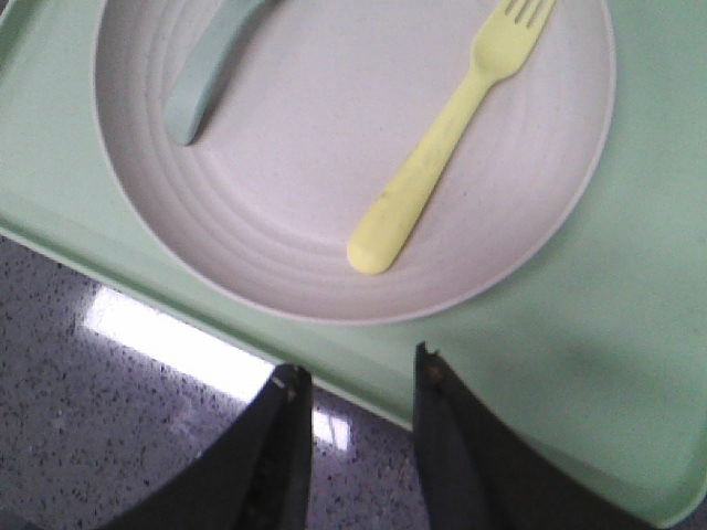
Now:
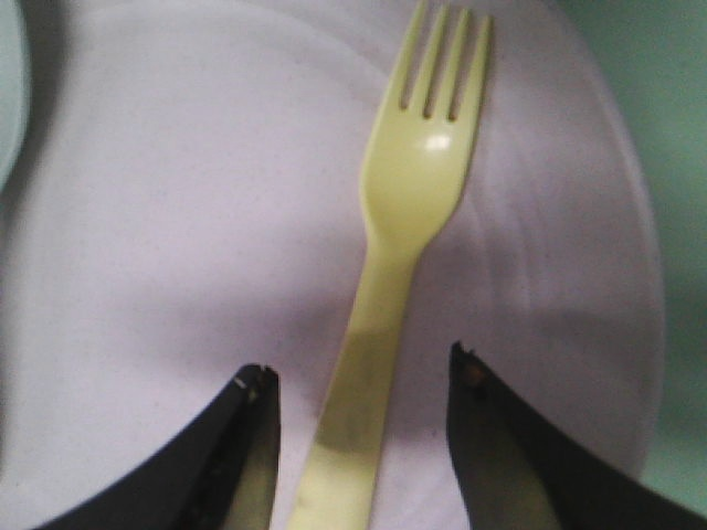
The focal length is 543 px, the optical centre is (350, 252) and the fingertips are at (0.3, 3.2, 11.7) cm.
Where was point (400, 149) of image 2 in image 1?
[498, 32]
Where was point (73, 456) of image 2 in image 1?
[253, 142]
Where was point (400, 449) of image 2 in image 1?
[443, 197]
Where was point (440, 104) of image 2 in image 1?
[524, 18]
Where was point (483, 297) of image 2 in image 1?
[515, 126]
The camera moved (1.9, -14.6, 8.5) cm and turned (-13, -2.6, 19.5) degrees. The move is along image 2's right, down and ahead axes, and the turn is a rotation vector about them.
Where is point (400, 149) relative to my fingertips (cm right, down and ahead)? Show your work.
Match in image 1: (498, 32)
Lens distortion: small
With the camera's turn undone = (498, 32) rotated by (13, 2.6, -19.5) degrees = (430, -180)
Disparity in y = -180 - 149 = -329 px
Pixels from centre = -180 - 252 = -432 px
Depth = (focal length × move down - pixels from centre × move ahead) / disparity = (543 × (-14.6) - (-432) × 8.5) / (-329) = (-7927.8 - (-3672)) / (-329) = -4255.8 / (-329) = 12.9 cm
Right of the camera = (x - centre x) × depth / focal length = (400 - 350) × 12.9 / 543 = 1.2 cm
Down from the camera = (y - centre y) × depth / focal length = (149 - 252) × 12.9 / 543 = -2.4 cm
Offset = (right, down, depth) - fingertips = (1.2, -2.4, 12.9) - (0.3, 3.2, 11.7) = (0.9, -5.6, 1.2) cm
Between the fingers? no
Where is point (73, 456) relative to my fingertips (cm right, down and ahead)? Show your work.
Match in image 1: (253, 142)
Lens distortion: small
With the camera's turn undone = (253, 142) rotated by (13, 2.6, -19.5) degrees = (218, 48)
Disparity in y = 48 - 456 = -408 px
Pixels from centre = 48 - 252 = -204 px
Depth = (focal length × move down - pixels from centre × move ahead) / disparity = (543 × (-14.6) - (-204) × 8.5) / (-408) = (-7927.8 - (-1734)) / (-408) = -6193.8 / (-408) = 15.2 cm
Right of the camera = (x - centre x) × depth / focal length = (73 - 350) × 15.2 / 543 = -7.8 cm
Down from the camera = (y - centre y) × depth / focal length = (456 - 252) × 15.2 / 543 = 5.7 cm
Offset = (right, down, depth) - fingertips = (-7.8, 5.7, 15.2) - (0.3, 3.2, 11.7) = (-8.1, 2.5, 3.5) cm
Between the fingers? no
